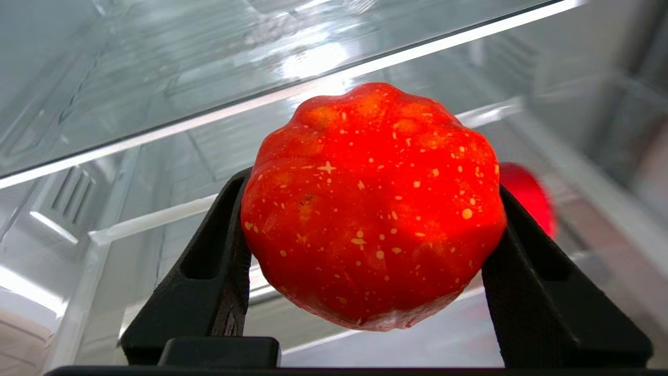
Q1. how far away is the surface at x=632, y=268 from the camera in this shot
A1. 26.1 cm

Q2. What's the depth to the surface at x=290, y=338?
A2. 34.2 cm

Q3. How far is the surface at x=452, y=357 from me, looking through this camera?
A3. 49.6 cm

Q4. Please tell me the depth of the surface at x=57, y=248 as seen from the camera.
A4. 30.2 cm

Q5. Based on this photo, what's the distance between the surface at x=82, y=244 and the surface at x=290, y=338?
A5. 21.7 cm

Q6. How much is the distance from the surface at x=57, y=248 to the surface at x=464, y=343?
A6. 48.5 cm

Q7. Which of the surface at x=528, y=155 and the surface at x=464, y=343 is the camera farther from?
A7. the surface at x=464, y=343

